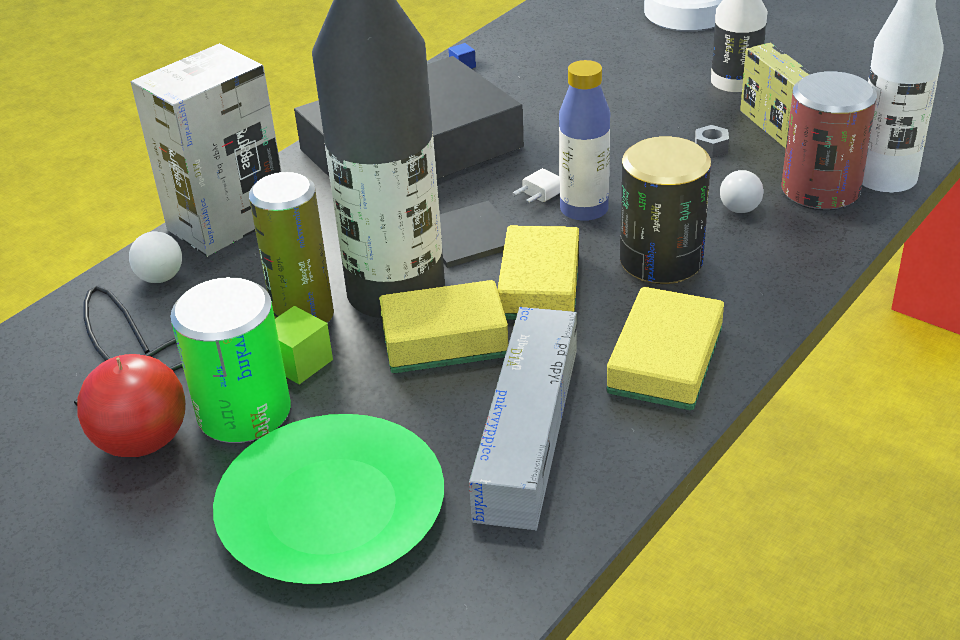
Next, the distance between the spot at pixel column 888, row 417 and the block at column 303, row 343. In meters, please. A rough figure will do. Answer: 1.5 m
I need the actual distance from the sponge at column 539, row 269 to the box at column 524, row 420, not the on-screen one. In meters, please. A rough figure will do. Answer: 0.2 m
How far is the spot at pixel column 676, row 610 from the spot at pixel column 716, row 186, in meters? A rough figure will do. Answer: 0.9 m
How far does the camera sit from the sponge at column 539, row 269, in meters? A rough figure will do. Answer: 1.1 m
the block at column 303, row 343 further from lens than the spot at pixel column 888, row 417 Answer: no
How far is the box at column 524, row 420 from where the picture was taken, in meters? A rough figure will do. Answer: 0.9 m
